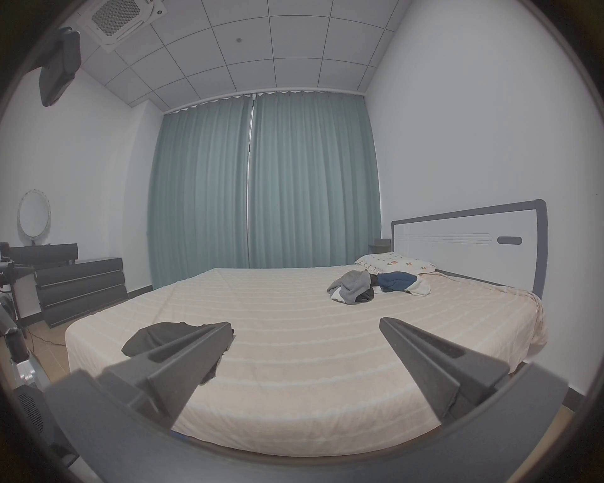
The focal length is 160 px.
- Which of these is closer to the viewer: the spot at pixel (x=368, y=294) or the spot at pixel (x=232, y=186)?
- The spot at pixel (x=368, y=294).
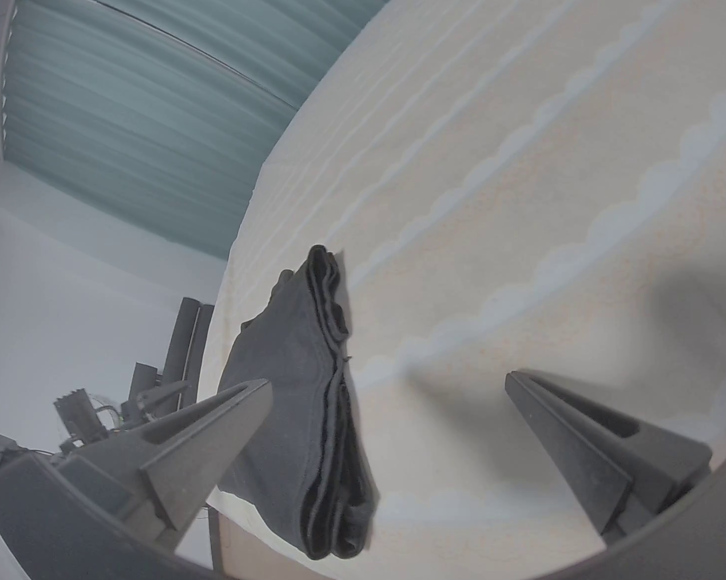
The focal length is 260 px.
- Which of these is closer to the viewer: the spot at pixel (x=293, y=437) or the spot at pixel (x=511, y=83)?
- The spot at pixel (x=511, y=83).
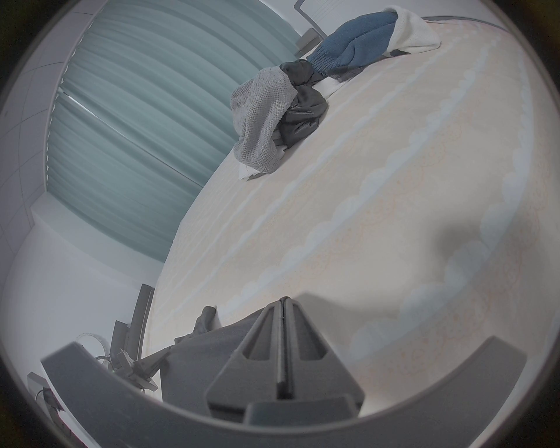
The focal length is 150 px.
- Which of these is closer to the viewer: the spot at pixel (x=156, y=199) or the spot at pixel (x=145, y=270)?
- The spot at pixel (x=156, y=199).
